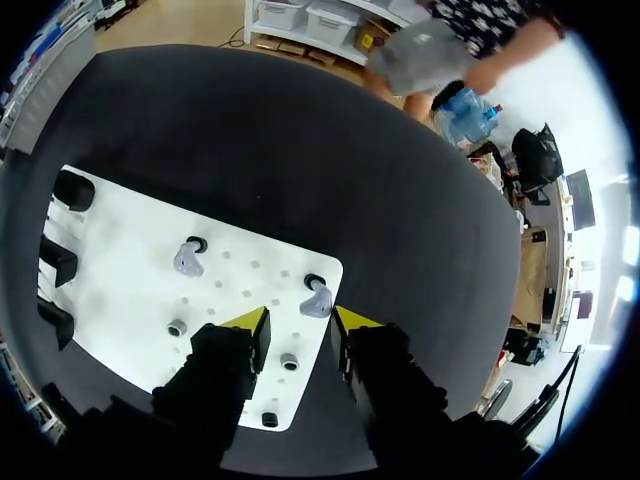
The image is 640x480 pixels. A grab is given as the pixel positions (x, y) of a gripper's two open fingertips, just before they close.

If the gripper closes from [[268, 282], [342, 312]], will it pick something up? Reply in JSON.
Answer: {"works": true}

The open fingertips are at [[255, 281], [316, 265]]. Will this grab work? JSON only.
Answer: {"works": false, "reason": "slips"}

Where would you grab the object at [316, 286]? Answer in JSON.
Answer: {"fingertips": [[286, 278], [333, 305]]}

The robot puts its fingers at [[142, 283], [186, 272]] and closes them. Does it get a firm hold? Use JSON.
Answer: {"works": false, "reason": "finger_hits_object"}

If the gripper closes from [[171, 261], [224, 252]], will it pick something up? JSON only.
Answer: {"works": true}

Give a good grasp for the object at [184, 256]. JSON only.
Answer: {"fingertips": [[171, 263], [223, 248]]}

